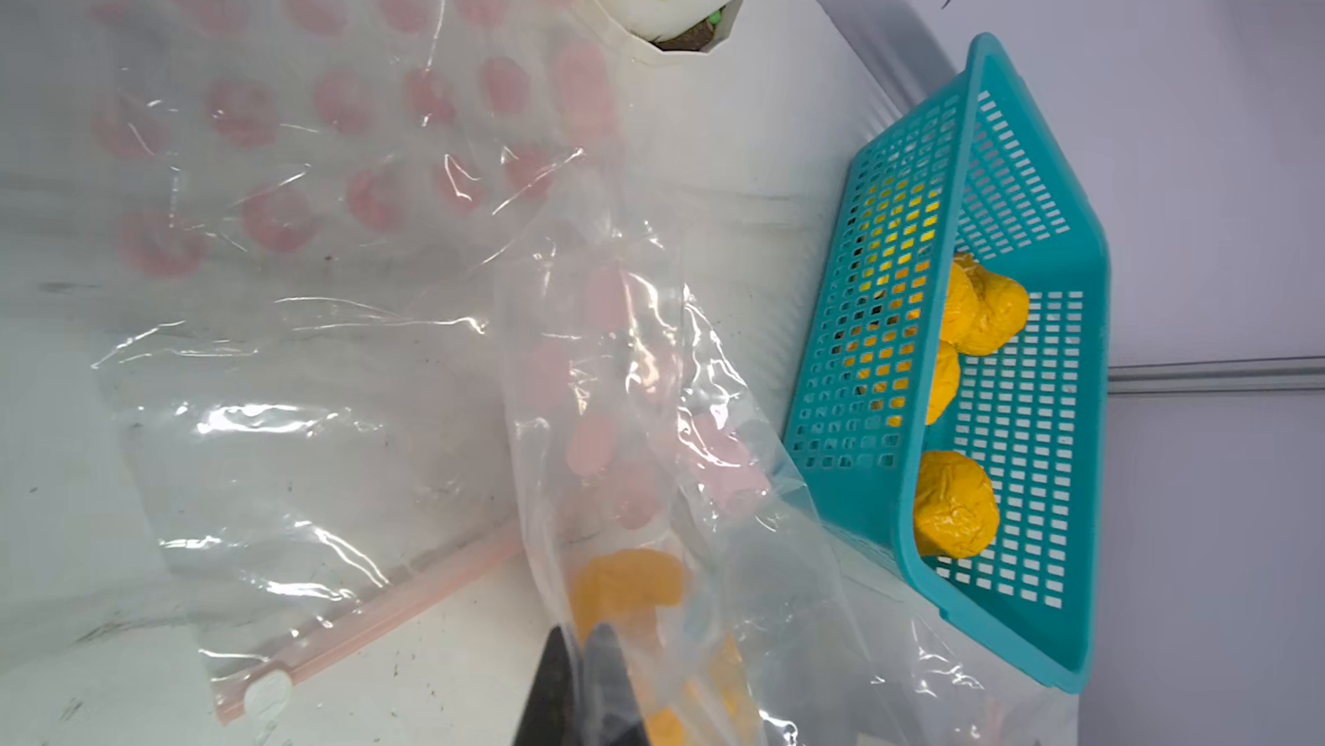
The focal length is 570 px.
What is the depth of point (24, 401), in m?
0.180
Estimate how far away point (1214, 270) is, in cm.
59.9
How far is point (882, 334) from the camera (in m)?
0.334
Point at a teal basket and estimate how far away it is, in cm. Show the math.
Position in the image: (962, 179)
Edges: (937, 605), (960, 75)
Apparent span = √((960 - 937)² + (605 - 75)²) = 530 px
Physical span ≈ 30.4 cm
Depth = focal length × physical span / apparent span = 570 × 30.4 / 530 = 32.7 cm
